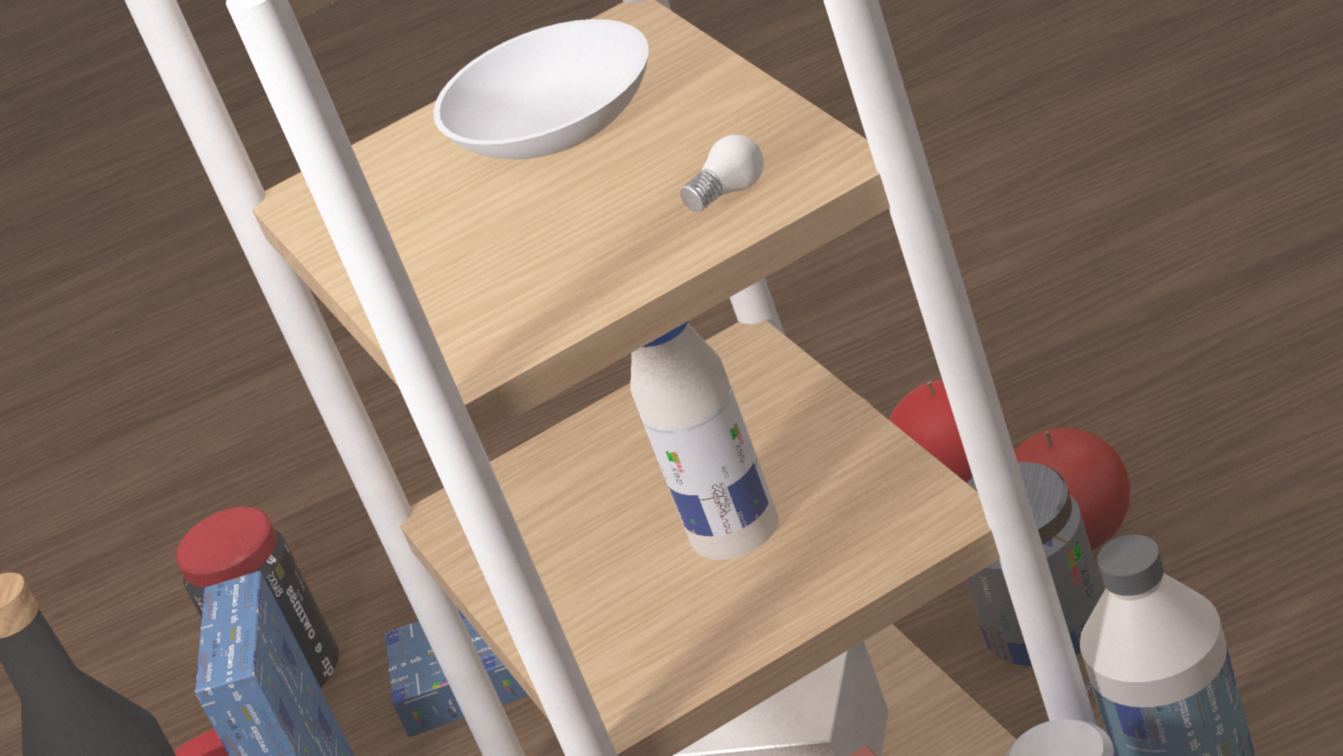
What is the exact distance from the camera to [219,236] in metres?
2.265

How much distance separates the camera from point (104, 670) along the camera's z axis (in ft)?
5.984

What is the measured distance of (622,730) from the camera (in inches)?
49.95

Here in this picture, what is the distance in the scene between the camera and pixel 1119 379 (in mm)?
1740

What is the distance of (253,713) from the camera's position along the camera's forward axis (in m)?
1.477

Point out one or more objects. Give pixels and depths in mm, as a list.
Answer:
- bowl (544, 89): 1339 mm
- bulb (724, 172): 1199 mm

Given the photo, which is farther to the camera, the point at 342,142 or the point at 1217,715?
the point at 1217,715

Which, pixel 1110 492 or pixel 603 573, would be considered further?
pixel 1110 492

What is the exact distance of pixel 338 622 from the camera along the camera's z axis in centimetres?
178.7

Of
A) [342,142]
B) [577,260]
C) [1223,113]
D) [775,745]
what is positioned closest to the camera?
[342,142]

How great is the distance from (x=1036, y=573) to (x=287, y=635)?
1.510 ft

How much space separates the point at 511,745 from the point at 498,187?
1.294 feet

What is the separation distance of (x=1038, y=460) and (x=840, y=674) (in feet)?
0.686

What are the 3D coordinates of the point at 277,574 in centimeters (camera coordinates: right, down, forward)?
(-24.0, 11.9, 168.6)

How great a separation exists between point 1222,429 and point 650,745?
547mm

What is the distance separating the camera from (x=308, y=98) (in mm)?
1047

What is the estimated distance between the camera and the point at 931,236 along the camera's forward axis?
1.204 meters

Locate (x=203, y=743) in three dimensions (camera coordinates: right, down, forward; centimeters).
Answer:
(-28.5, 22.3, 168.8)
